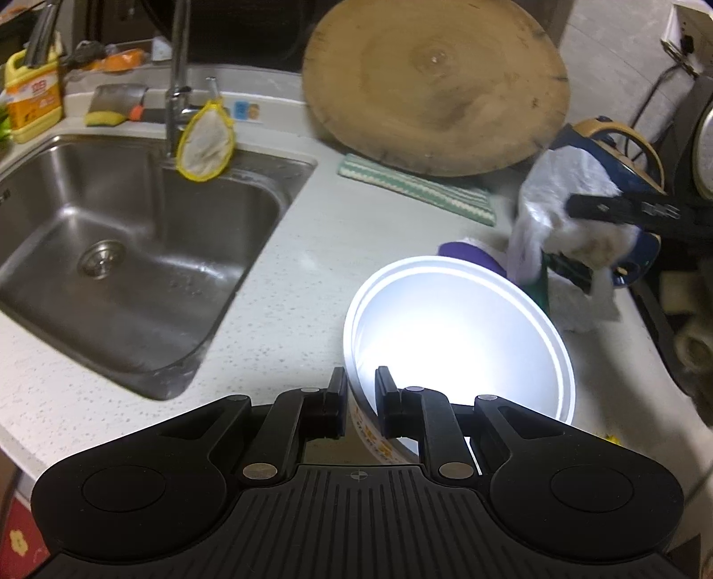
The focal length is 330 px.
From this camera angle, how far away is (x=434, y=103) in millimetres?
410

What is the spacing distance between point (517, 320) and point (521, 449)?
0.157 m

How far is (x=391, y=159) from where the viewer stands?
0.462 m

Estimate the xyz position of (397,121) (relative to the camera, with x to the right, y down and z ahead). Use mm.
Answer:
(58, -247, 433)

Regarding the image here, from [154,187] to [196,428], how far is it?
568 mm

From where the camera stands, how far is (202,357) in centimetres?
23.1

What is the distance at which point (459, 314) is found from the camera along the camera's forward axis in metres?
0.213

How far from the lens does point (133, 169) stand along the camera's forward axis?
48.8cm

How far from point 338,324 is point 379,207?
0.197 metres

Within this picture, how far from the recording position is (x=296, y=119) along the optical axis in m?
0.508

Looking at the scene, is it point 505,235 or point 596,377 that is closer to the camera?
point 596,377

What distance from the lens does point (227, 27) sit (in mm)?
411

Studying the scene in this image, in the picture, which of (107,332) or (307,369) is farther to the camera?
(107,332)

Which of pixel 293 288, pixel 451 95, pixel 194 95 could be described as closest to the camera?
pixel 293 288

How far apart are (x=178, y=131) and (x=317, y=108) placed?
0.715ft

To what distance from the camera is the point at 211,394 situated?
20.3 centimetres

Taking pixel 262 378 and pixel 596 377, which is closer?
pixel 262 378

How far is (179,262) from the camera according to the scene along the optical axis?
534 mm

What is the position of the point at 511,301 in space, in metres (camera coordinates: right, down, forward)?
(0.102, 0.006, 0.204)

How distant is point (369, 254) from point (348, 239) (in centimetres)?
2.9

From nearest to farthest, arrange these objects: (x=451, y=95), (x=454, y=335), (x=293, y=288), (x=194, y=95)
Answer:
(x=454, y=335)
(x=293, y=288)
(x=451, y=95)
(x=194, y=95)

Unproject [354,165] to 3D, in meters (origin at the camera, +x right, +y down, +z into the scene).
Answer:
(-0.004, -0.176, 0.440)

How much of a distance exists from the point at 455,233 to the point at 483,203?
10.2cm
